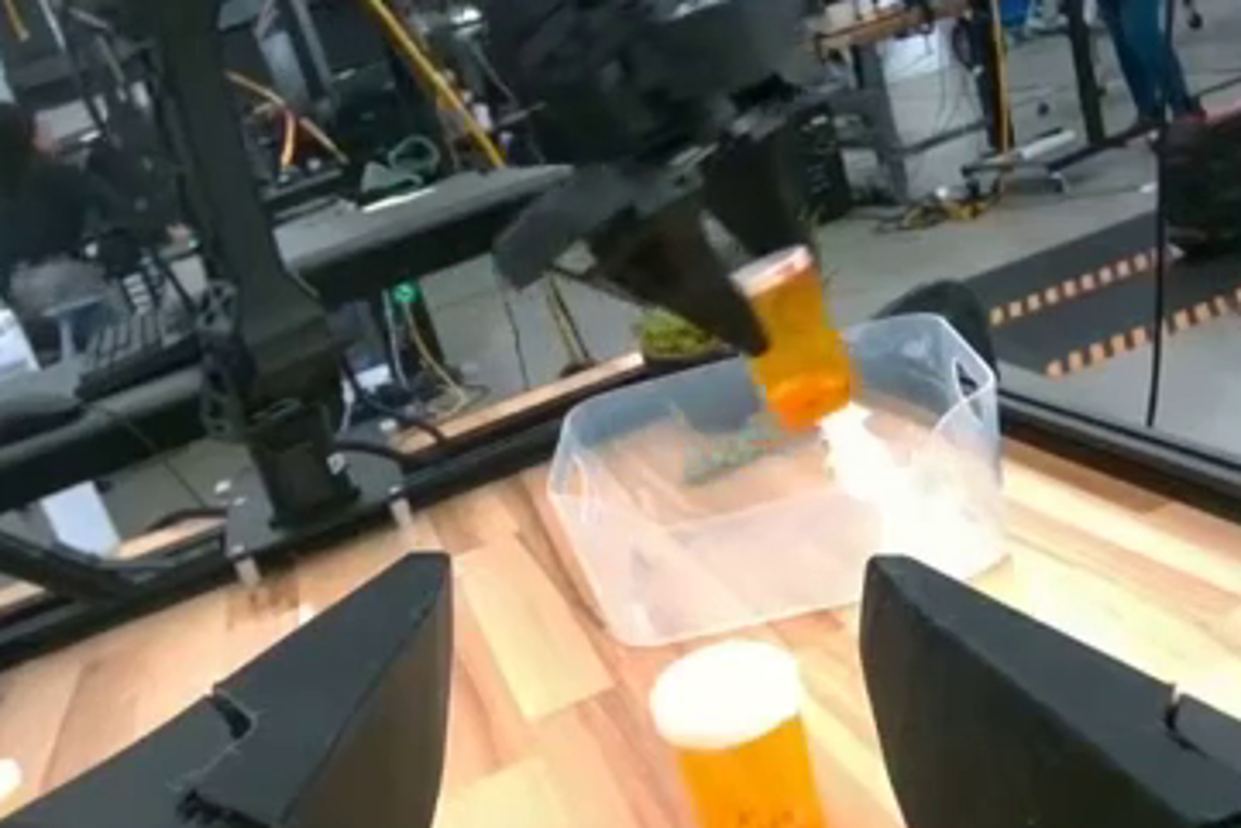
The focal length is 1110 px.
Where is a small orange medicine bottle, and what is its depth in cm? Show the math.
Pixel: (806, 376)
Edge pixels: (762, 257), (820, 419)
Size in pixels = √((820 − 762)² + (419 − 257)²) = 172 px
True size ≈ 7.1 cm
Distance from the camera = focal length × true size / size in pixels = 1110 × 7.1 / 172 = 45.8 cm
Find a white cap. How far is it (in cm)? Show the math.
Pixel: (730, 692)
Edge pixels: (651, 713), (795, 677)
Size in pixels = √((795 − 651)² + (713 − 677)²) = 148 px
True size ≈ 4.6 cm
Distance from the camera = focal length × true size / size in pixels = 1110 × 4.6 / 148 = 34.5 cm
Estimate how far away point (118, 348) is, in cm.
123.8
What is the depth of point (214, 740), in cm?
6.7
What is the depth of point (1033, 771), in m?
0.075
